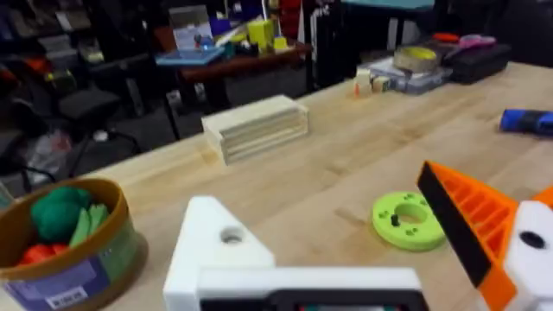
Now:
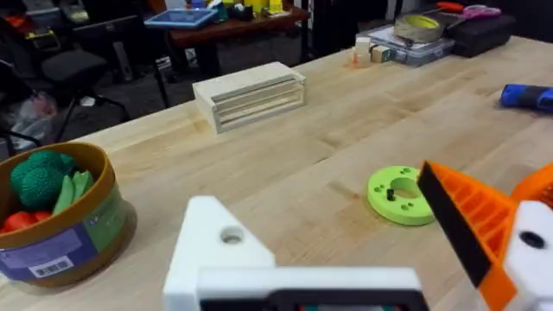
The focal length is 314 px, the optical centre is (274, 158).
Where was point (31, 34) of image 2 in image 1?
[50, 75]
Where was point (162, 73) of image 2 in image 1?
[173, 107]
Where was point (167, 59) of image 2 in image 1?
[177, 93]
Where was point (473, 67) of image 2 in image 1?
[473, 94]
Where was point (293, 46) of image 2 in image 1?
[298, 77]
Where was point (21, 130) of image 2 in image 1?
[36, 164]
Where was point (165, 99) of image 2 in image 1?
[175, 132]
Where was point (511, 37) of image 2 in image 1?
[508, 64]
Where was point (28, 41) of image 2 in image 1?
[46, 82]
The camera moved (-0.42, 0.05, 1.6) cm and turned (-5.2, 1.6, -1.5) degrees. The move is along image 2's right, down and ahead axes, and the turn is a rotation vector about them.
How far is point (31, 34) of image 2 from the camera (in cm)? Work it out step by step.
Match in image 1: (50, 75)
Lens distortion: small
Without the rotation = (50, 75) rotated by (5.2, -1.6, 1.5) degrees = (32, 35)
Disparity in x = 32 - 31 = 1 px, too small to triangulate
Depth by eye ≈ 233.0 cm
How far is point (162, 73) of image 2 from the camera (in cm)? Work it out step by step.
Match in image 1: (173, 107)
Lens distortion: small
Without the rotation = (173, 107) rotated by (5.2, -1.6, 1.5) degrees = (163, 74)
Disparity in x = 163 - 162 = 1 px, too small to triangulate
Depth by eye ≈ 299.5 cm
